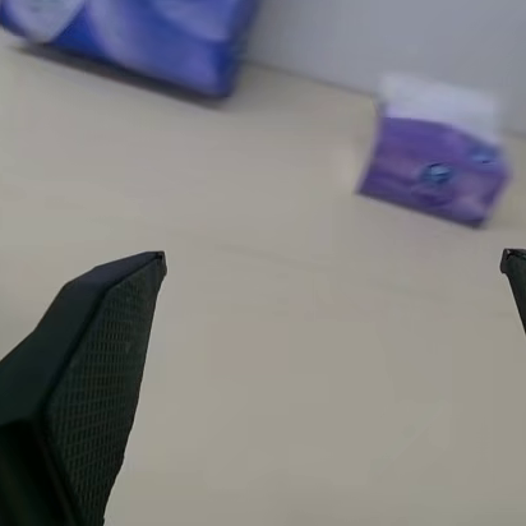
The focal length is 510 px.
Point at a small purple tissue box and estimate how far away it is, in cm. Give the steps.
Pixel: (429, 167)
Opposite edges: (374, 150), (503, 188)
Size in the image = √((503 − 374)² + (188 − 150)²) = 134 px
True size ≈ 11.9 cm
Depth = focal length × true size / size in the image = 510 × 11.9 / 134 = 45.3 cm
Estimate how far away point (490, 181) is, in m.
0.43
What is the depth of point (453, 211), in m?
0.45
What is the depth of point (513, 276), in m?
0.10
